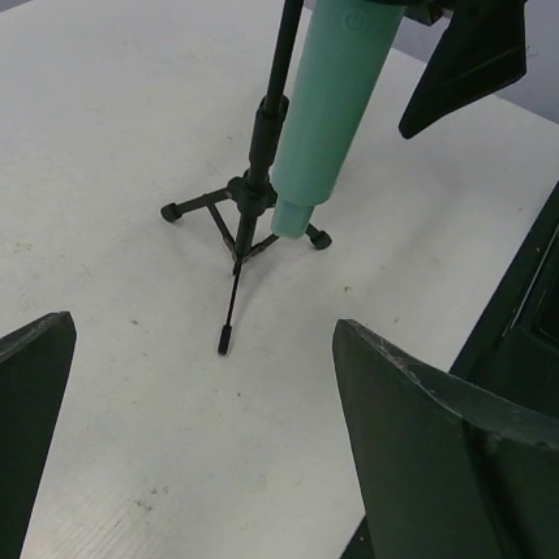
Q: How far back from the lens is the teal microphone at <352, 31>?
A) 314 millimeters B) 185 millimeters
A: B
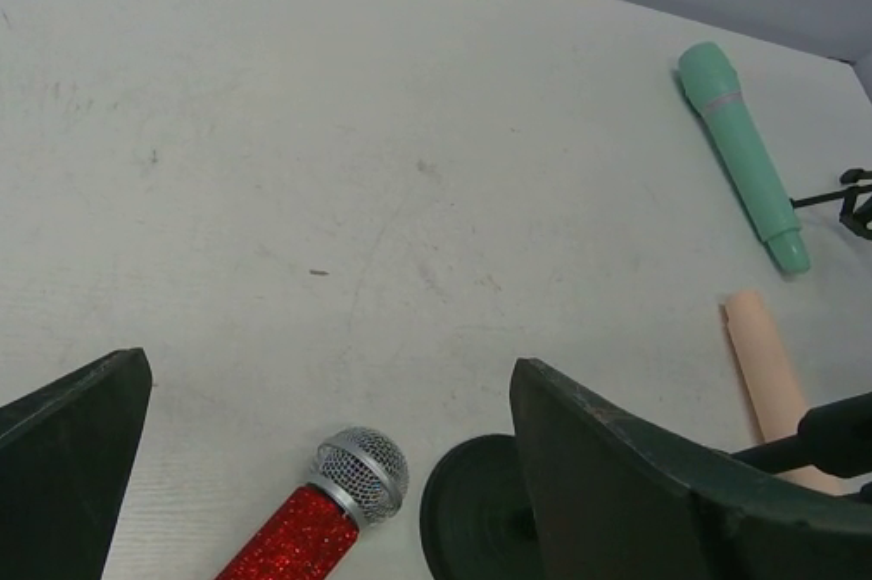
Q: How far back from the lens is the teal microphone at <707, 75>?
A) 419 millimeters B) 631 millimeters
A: B
